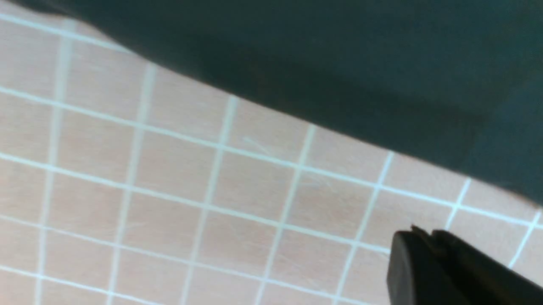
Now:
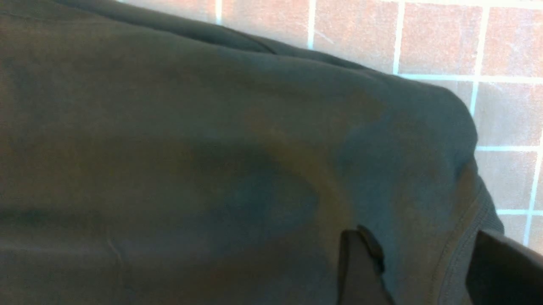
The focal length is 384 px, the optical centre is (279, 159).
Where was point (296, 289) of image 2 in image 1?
out of view
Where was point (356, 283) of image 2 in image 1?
on the gripper
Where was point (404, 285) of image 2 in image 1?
out of view
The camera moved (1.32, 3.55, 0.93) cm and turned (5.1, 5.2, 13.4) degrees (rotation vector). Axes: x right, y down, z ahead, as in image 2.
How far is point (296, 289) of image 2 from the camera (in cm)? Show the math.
Match in image 1: out of view, so can't triangulate
Depth by eye ~ 21.3 cm
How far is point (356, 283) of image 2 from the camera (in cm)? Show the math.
Match in image 1: it moves with the camera, so can't triangulate
Depth by eye ~ 8.6 cm
